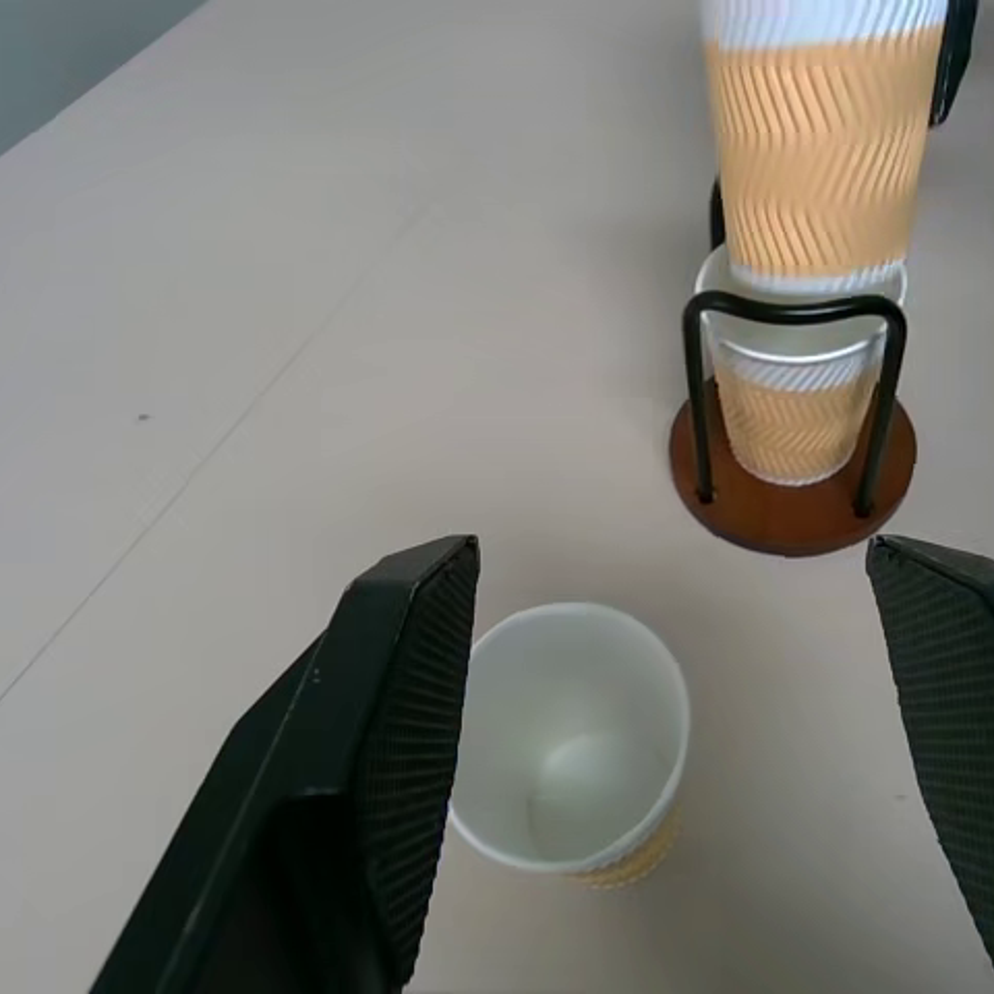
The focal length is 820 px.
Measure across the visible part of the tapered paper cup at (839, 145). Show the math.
Physical size ≈ 5.5 cm
Edge pixels: (719, 145), (924, 145)
Apparent size = 924 − 719 = 205 px
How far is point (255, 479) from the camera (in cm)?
41.3
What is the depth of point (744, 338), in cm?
27.3
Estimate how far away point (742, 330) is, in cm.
27.2
